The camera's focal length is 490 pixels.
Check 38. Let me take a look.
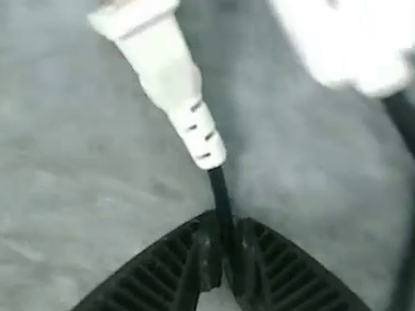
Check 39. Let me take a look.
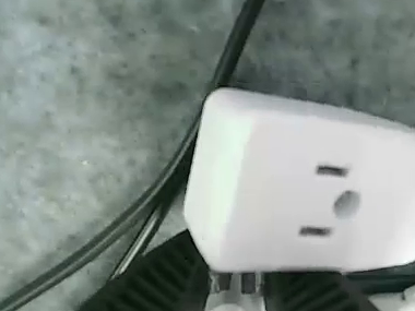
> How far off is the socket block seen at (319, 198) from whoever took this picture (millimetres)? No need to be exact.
91
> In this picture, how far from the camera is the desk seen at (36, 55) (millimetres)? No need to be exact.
108
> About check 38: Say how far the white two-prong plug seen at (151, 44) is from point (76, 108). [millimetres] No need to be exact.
27
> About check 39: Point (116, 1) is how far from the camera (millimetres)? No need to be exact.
101
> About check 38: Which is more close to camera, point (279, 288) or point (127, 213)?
point (279, 288)
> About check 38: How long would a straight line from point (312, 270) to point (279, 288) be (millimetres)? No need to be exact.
9
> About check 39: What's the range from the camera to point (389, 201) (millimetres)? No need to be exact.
94
